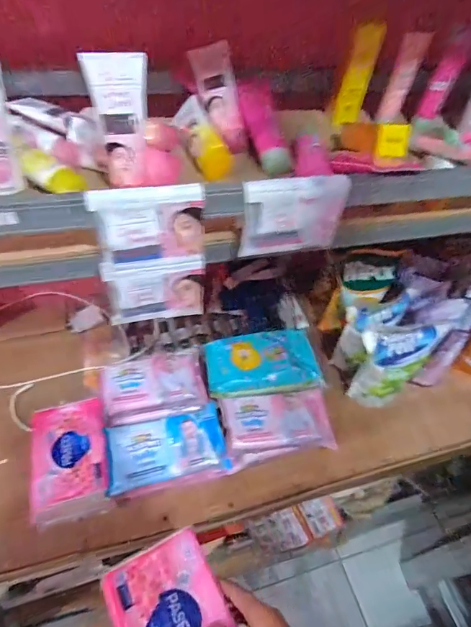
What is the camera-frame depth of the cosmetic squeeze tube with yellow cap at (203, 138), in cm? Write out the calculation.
Edge pixels: (180, 108), (225, 178)
Real size across the view ~ 11.7 cm
Size in pixels = sqrt((225 - 180)**2 + (178 - 108)**2) = 83 px
Focal length ~ 400 px
Distance from the camera = focal length * real size / size in pixels = 400 * 11.7 / 83 = 56.4 cm
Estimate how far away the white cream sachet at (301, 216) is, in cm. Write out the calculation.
Edge pixels: (244, 214), (345, 206)
Real size across the view ~ 11.1 cm
Size in pixels = sqrt((345 - 244)**2 + (214 - 206)**2) = 101 px
Distance from the camera = focal length * real size / size in pixels = 400 * 11.1 / 101 = 44.0 cm
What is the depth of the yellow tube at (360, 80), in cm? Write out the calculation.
Edge pixels: (374, 21), (340, 126)
Real size across the view ~ 16.6 cm
Size in pixels = sqrt((374 - 340)**2 + (126 - 21)**2) = 110 px
Distance from the camera = focal length * real size / size in pixels = 400 * 16.6 / 110 = 60.4 cm
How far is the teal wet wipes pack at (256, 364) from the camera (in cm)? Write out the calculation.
Edge pixels: (206, 370), (316, 356)
Real size across the view ~ 19.7 cm
Size in pixels = sqrt((316 - 206)**2 + (370 - 356)**2) = 111 px
Distance from the camera = focal length * real size / size in pixels = 400 * 19.7 / 111 = 71.0 cm
